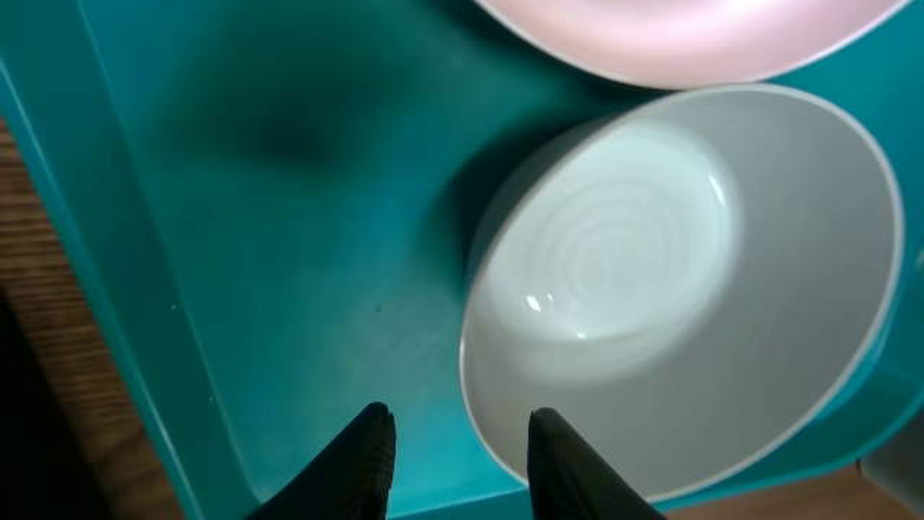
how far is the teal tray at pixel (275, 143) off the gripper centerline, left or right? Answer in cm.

left: 5.1 cm

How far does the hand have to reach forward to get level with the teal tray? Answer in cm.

about 5.8 cm

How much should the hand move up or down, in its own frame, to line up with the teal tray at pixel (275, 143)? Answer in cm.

up: 4.5 cm

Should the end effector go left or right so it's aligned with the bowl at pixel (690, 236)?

right

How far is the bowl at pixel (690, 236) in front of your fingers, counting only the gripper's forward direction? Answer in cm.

about 7.6 cm

